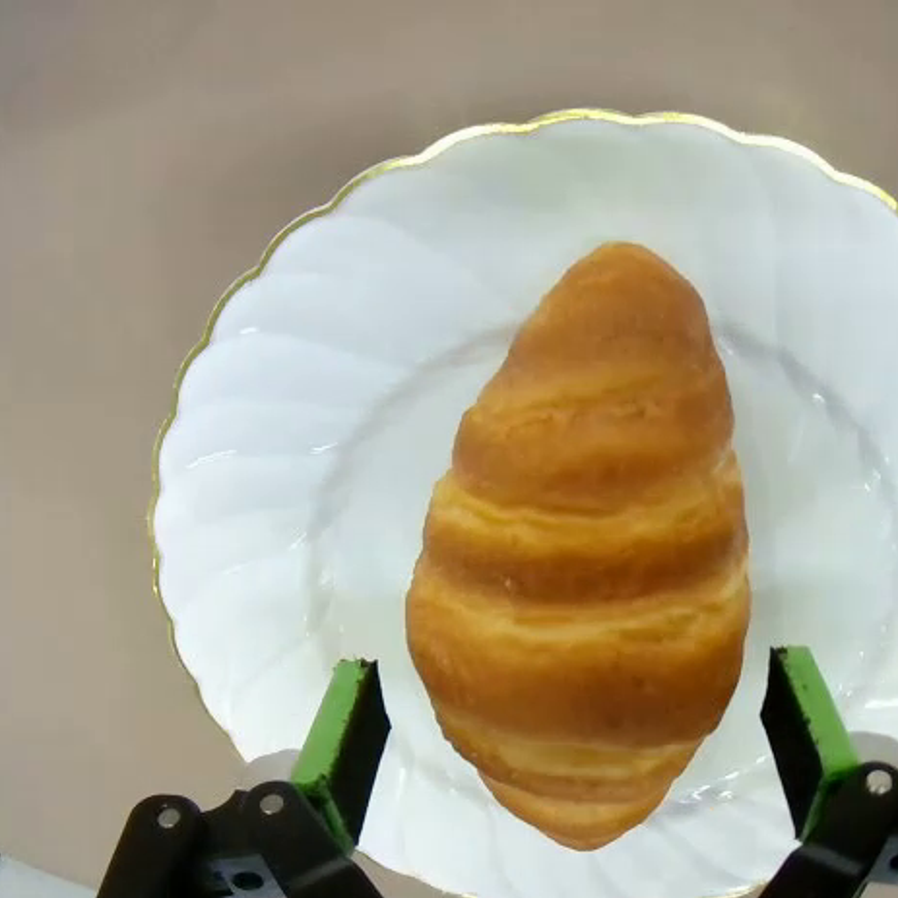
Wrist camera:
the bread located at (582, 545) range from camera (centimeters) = 11
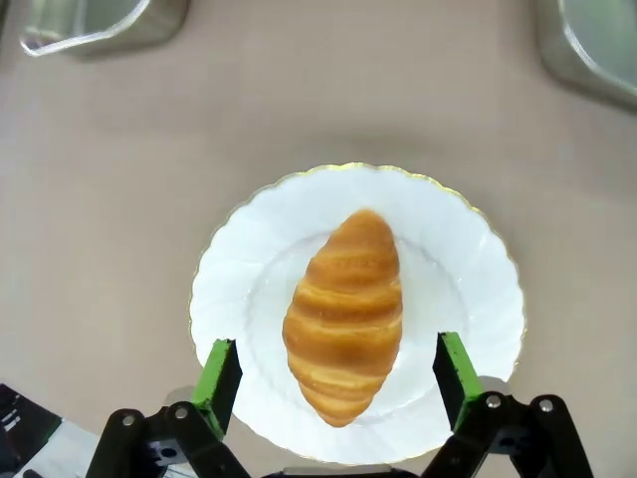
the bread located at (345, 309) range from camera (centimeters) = 19
